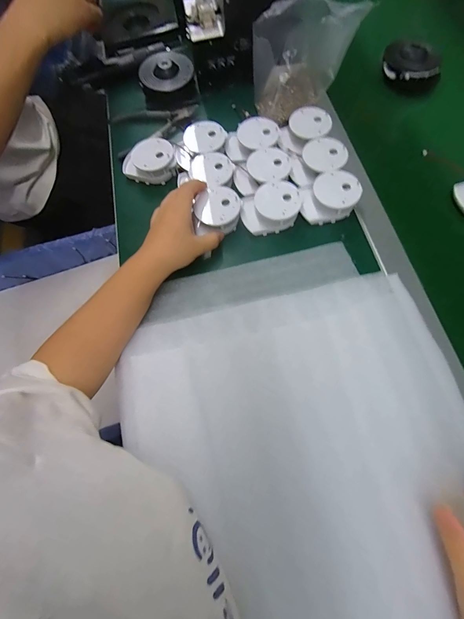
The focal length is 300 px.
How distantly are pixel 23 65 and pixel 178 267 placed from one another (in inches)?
12.73

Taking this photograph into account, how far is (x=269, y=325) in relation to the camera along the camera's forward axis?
349 mm

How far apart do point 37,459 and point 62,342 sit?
0.470ft

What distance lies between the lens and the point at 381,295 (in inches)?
14.73

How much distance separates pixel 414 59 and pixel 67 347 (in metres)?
0.71

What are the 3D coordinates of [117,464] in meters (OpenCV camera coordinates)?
(-0.103, 0.138, 0.264)

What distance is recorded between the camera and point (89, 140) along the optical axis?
2.305 ft

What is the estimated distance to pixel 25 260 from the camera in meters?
0.63

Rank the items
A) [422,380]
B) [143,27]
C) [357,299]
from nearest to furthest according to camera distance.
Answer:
[422,380], [357,299], [143,27]

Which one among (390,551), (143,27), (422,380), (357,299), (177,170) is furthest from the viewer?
(143,27)

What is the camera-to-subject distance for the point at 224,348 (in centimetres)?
34.3

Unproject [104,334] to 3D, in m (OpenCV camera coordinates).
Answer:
(-0.153, 0.030, 0.353)

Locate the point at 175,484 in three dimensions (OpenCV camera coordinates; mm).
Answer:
(-54, 165, 279)

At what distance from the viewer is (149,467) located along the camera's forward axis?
11.23 inches

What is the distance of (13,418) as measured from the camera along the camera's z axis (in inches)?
9.39

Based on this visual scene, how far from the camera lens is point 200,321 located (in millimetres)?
370

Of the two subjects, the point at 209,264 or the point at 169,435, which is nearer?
the point at 169,435

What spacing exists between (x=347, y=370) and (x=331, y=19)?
0.46m

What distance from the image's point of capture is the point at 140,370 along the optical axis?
13.43 inches

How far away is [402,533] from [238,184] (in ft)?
1.50

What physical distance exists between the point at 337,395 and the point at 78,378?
0.29 metres

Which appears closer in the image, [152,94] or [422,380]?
[422,380]

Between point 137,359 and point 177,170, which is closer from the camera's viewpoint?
point 137,359
